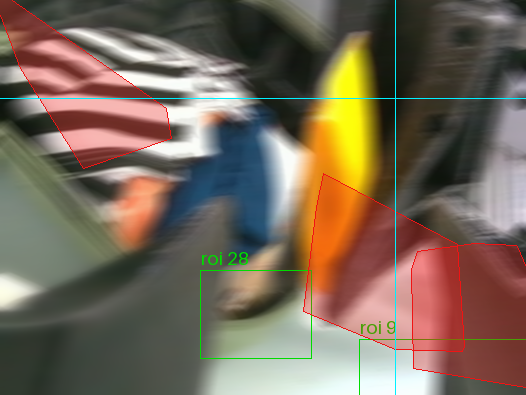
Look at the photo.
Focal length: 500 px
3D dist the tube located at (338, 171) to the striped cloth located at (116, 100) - 365mm
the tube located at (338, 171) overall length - 101mm
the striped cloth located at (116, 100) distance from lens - 459mm
